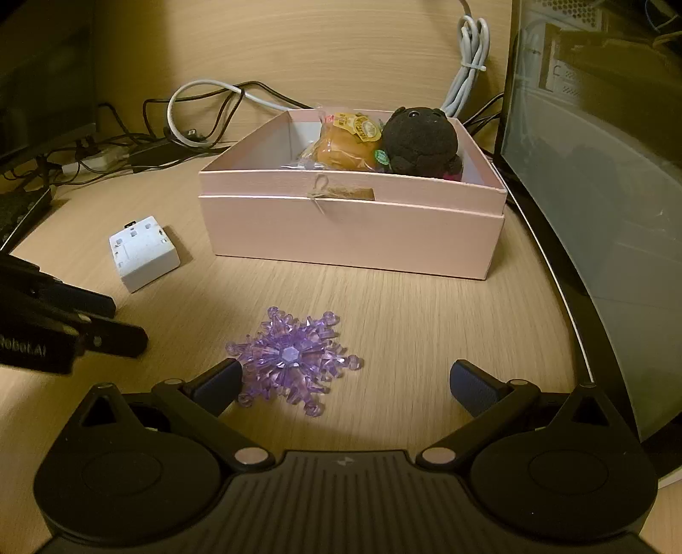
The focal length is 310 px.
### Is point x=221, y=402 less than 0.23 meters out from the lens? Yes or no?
yes

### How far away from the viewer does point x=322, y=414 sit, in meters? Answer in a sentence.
In this image, the depth of point x=322, y=414 is roughly 0.138 meters.

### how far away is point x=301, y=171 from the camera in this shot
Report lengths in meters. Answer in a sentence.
The z-distance from the camera to point x=301, y=171 is 0.170 meters.

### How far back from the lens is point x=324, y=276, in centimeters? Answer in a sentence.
From the viewpoint of this photo, point x=324, y=276 is 20.6 centimeters away.

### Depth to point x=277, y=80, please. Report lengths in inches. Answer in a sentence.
Relative to the camera, point x=277, y=80 sits at a depth of 14.7 inches.

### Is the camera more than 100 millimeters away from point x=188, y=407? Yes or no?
no

